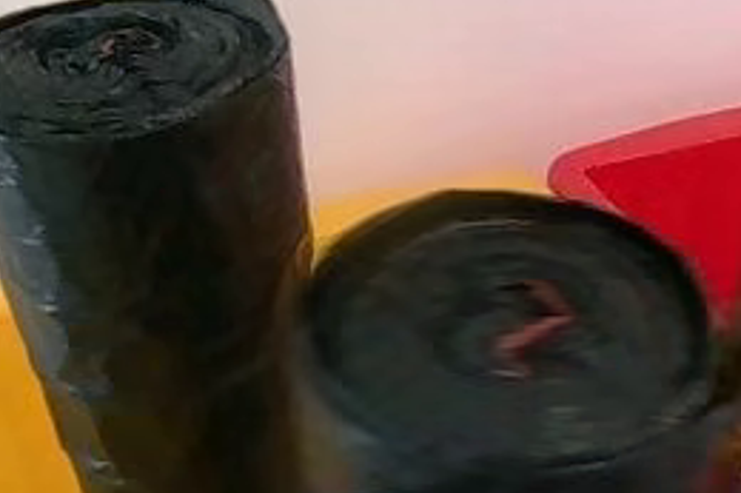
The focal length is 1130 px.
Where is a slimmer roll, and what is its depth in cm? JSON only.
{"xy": [121, 123], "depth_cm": 14.5}
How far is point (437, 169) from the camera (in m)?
0.361
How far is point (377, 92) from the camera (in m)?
0.334
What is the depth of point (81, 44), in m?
0.160
